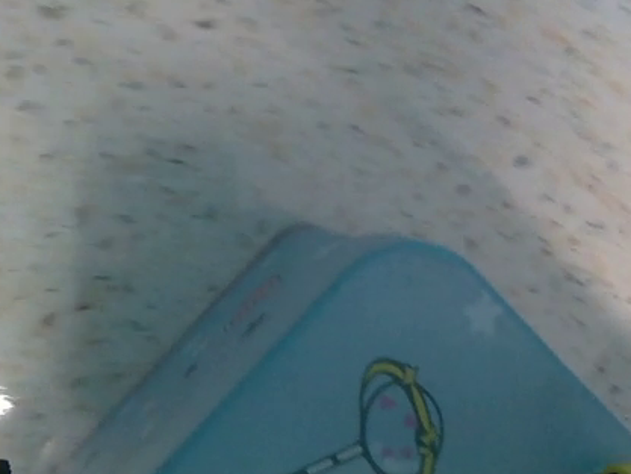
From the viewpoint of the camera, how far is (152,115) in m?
0.144

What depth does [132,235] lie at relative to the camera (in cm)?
14.5

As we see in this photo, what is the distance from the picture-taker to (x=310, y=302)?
0.083 meters

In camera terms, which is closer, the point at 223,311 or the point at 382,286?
the point at 382,286

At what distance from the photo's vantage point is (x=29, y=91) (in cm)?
13.8

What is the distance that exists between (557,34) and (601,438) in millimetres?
116

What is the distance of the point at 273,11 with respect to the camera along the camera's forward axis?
14.9 cm

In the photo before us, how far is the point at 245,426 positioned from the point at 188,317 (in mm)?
75

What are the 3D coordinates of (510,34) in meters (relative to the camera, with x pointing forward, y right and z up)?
(0.164, 0.052, 0.054)

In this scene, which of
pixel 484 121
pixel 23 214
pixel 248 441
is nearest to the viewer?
pixel 248 441

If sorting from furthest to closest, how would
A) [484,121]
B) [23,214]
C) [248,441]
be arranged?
1. [484,121]
2. [23,214]
3. [248,441]

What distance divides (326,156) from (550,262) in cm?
7.3

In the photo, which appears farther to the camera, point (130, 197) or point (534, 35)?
point (534, 35)

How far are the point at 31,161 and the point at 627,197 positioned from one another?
16.4 cm

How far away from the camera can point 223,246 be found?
5.93 inches

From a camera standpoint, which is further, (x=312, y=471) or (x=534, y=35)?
(x=534, y=35)

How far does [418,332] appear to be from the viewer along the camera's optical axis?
8.4 centimetres

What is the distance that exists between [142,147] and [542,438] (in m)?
0.108

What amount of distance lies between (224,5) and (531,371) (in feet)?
0.362

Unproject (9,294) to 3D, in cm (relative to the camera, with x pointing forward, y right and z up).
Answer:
(14.0, -7.5, -1.4)

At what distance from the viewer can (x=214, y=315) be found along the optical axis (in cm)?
14.5

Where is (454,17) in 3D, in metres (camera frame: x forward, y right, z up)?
(0.160, 0.036, 0.057)

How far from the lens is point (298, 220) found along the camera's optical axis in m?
0.155
